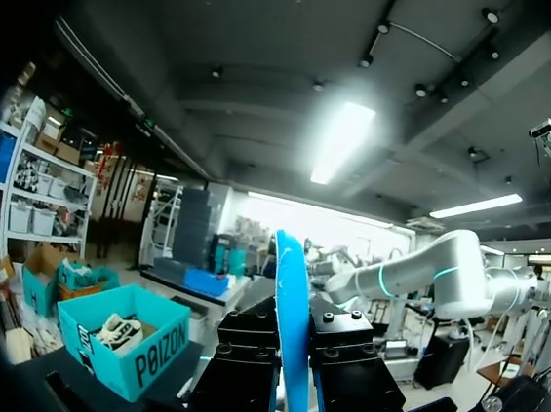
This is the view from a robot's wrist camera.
the point at x=291, y=118 distance from lens: 2.45 metres
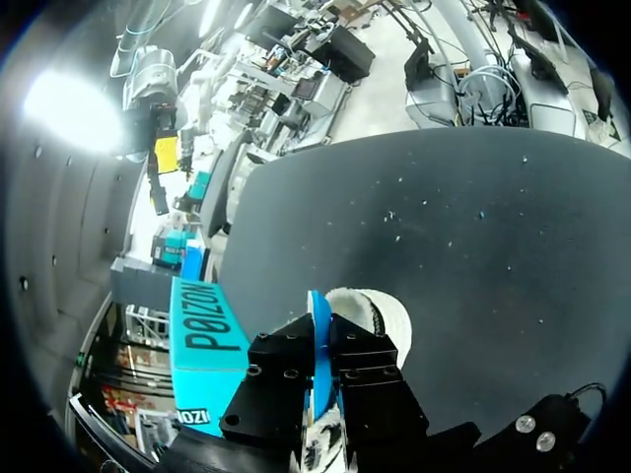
the thin blue-edged insole at x=317, y=308 distance from lens: 0.11 metres
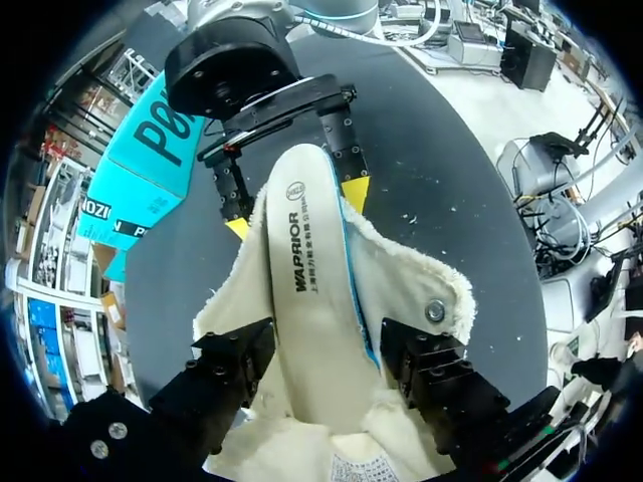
the insole at x=311, y=281 distance from lens: 0.12 metres
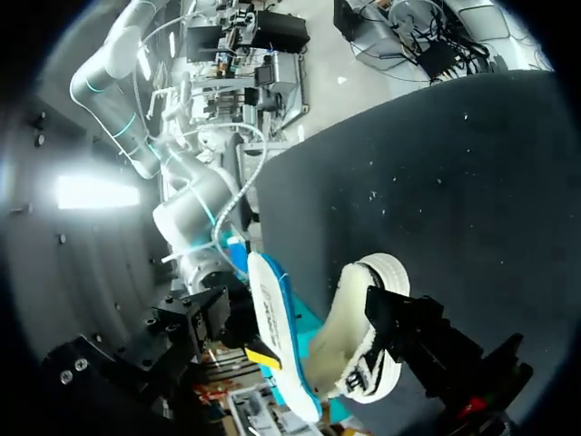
the insole at x=270, y=332 distance from lens: 0.15 metres
